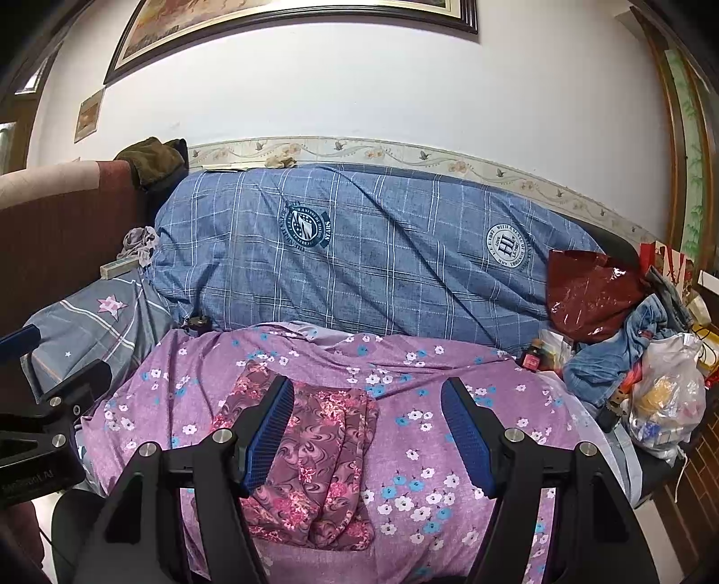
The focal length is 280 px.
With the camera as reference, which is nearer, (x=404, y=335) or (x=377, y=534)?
(x=377, y=534)

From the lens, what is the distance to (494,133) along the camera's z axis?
31.49 inches

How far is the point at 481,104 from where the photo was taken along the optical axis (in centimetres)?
76.1

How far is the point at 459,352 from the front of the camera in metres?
0.62

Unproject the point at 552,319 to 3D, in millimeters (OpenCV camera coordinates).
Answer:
(526, 34, 648)

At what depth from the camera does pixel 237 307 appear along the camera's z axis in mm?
669

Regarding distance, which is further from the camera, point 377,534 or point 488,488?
point 377,534

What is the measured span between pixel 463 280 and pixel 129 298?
2.884ft

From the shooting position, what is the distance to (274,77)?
726mm

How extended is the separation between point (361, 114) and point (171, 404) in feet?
3.28

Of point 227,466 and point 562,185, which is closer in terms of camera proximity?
point 227,466

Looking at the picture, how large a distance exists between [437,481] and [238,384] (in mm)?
349

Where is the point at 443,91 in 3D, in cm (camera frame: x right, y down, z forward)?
(28.7, -79.1, 75.1)

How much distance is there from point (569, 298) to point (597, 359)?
0.19 metres

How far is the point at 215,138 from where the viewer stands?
2.634 feet

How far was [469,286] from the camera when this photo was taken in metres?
0.66

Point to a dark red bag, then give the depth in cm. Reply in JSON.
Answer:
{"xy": [589, 292], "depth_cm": 55.5}

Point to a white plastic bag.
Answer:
(670, 400)

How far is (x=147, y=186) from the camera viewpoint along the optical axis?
661mm
